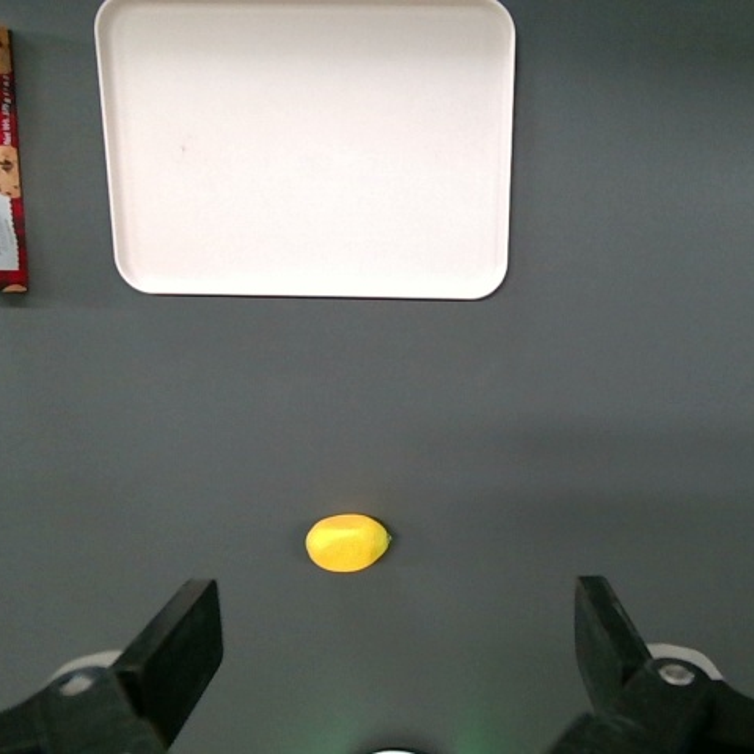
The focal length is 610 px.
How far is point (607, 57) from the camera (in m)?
0.546
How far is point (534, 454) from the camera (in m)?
0.618
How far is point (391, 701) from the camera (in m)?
0.676
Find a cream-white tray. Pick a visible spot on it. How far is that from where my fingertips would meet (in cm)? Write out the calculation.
Where the fingertips would meet: at (392, 580), depth ~ 16.3 cm
Cream-white tray: at (305, 150), depth ~ 56.9 cm
Ahead = object depth - fingertip depth = 56.9 - 16.3 = 40.6 cm
Right of the fingertips ~ -11.2 cm
Down from the fingertips ~ -27.3 cm
Straight-line distance = sqrt(ahead**2 + right**2 + down**2) = sqrt(40.6**2 + (-11.2)**2 + (-27.3)**2) = 50.2 cm
